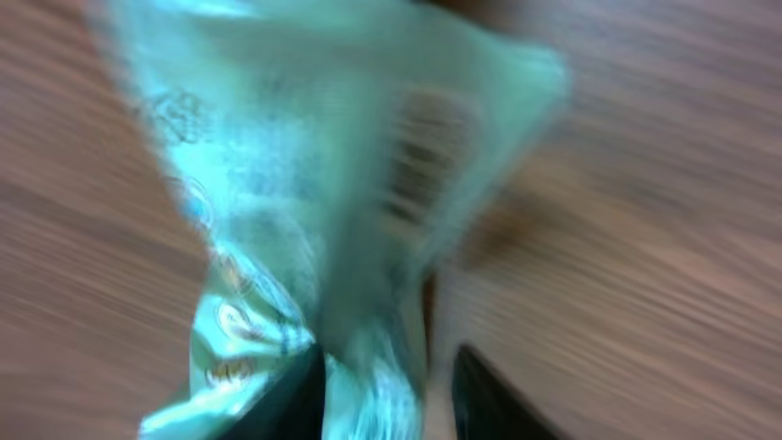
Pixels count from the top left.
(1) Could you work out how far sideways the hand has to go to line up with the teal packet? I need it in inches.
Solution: About 0.4 inches left, I think.
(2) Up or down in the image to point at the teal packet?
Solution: Up from the camera's view.
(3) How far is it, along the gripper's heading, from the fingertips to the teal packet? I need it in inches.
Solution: Approx. 0.9 inches.
